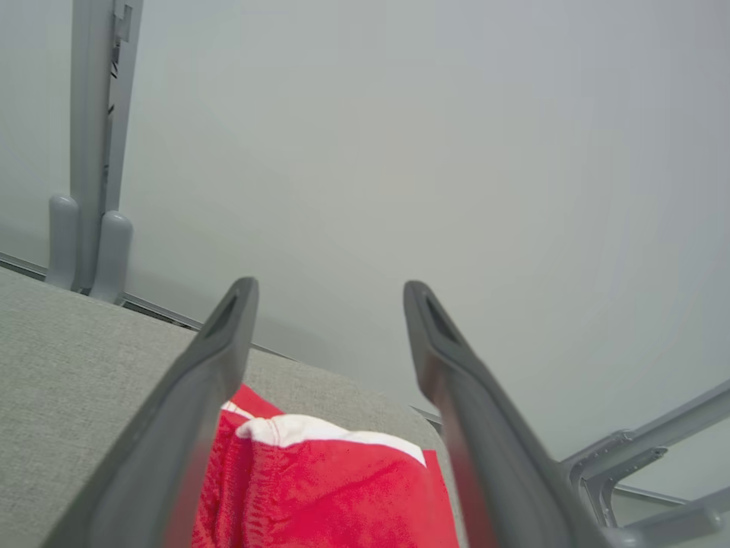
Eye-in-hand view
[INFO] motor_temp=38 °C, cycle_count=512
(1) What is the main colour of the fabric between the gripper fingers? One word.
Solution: Red
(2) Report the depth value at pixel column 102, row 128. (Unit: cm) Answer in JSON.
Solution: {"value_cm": 40.2}
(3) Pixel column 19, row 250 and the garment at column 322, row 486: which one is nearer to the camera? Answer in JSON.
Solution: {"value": "garment at column 322, row 486"}
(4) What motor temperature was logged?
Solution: The logged motor temperature was 38 °C.
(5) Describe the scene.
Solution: Two grey gripper fingers reach over a piece of red fabric with white trim, which lies on a grey, cloth-like surface. Pale, plain panels stand behind it, with a grey upright post at the left. Part of another grey mechanical frame shows at the lower right.
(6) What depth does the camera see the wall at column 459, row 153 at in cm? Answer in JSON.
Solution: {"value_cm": 44.9}
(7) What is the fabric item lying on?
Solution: It is lying on a flat grey surface that looks like woven cloth.
